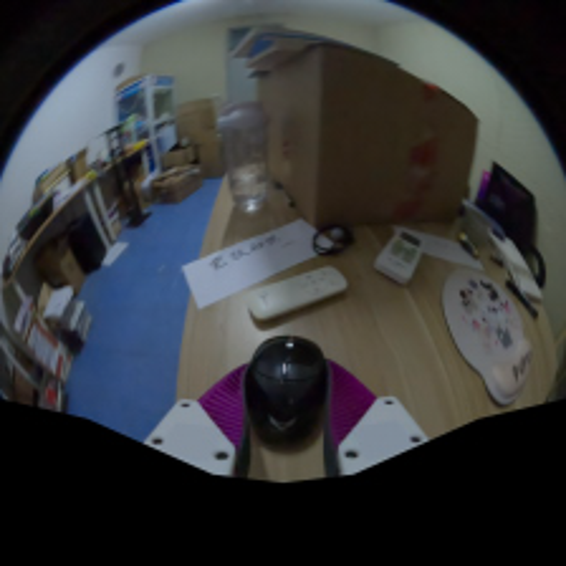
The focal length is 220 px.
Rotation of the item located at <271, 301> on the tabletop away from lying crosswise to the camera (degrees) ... 24°
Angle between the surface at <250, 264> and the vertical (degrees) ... 89°
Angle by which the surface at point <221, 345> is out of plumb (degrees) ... 90°
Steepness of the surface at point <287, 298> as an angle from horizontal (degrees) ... 0°
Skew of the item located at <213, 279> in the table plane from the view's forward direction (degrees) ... 55°
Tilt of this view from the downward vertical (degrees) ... 44°
